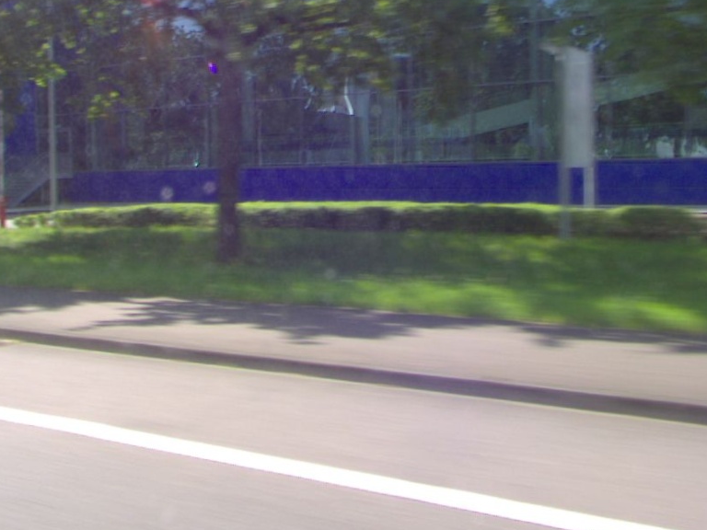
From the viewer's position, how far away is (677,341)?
326 inches

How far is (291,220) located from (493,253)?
22.6 feet

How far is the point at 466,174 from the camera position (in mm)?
36106

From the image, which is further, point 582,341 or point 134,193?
point 134,193

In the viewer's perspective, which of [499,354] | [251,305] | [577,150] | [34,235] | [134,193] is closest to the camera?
[499,354]

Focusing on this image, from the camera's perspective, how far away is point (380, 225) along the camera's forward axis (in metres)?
21.9

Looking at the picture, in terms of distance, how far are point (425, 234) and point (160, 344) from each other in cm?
1299

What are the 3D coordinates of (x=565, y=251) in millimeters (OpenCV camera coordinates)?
(3999, -265, 17427)

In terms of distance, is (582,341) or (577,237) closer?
(582,341)

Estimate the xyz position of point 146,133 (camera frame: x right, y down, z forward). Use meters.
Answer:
(-15.44, -9.41, 66.10)

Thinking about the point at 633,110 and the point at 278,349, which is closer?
the point at 278,349

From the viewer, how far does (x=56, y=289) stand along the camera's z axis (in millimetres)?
12616

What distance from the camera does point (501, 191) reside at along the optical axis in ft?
116

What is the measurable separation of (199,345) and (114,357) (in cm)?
83

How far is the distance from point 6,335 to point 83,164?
43.7 meters

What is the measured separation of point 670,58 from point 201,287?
9.14 meters

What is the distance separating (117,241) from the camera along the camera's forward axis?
71.9 feet

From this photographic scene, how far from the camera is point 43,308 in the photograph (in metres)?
10.9

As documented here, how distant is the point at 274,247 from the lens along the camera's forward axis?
19791 millimetres

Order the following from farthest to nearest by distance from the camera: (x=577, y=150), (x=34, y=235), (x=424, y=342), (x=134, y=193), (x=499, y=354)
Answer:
(x=134, y=193) → (x=34, y=235) → (x=577, y=150) → (x=424, y=342) → (x=499, y=354)

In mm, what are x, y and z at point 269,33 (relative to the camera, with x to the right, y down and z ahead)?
(-1583, -4141, 16509)

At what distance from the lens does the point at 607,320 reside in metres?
9.08

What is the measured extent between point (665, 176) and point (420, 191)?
9490 mm
